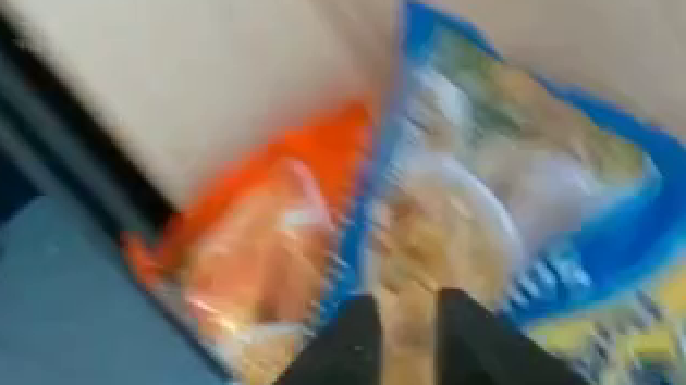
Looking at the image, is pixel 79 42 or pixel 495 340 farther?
pixel 79 42

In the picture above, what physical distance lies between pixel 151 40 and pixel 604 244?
128mm

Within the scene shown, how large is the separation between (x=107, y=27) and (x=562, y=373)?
16.1cm

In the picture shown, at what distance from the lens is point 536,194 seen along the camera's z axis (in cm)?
14.2

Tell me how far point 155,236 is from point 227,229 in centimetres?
3.8

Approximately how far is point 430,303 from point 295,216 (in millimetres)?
51

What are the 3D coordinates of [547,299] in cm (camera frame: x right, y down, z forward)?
(4.1, 2.1, 14.2)

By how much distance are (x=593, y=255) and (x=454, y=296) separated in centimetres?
5.3

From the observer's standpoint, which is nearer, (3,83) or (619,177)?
(619,177)

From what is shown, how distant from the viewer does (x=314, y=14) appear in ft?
0.618

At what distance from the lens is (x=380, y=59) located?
0.628 feet

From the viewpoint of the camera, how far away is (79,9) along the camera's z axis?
0.634ft

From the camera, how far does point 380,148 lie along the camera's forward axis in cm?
14.8

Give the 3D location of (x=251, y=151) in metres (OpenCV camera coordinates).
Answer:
(-0.026, -0.012, 0.204)

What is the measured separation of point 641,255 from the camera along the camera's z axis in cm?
14.2

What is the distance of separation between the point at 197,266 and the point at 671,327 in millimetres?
115

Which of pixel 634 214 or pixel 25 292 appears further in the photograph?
pixel 25 292

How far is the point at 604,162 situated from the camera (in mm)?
144

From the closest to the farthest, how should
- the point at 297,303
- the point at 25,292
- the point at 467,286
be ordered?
the point at 467,286, the point at 297,303, the point at 25,292

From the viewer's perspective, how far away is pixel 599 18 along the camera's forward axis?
0.183 meters

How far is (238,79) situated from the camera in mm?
197

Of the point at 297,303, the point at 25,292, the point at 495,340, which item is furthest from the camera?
the point at 25,292

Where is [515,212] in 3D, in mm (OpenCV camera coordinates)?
(34, 4, 142)
